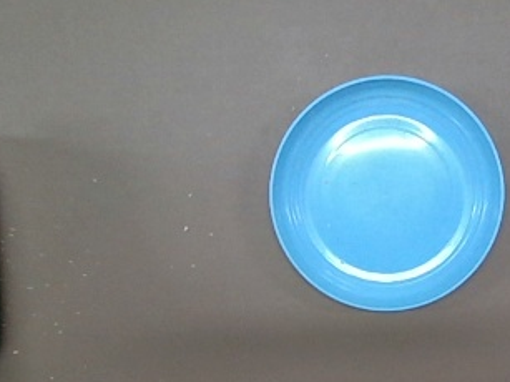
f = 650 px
Query: Check this for me: is the blue plate at pixel x=387, y=180 wider than 0.1 m? (yes/no)
Result: yes
Query: Which way does the blue plate at pixel x=387, y=180 need to move, left or right, to be horizontally centred in the photo?
Result: left
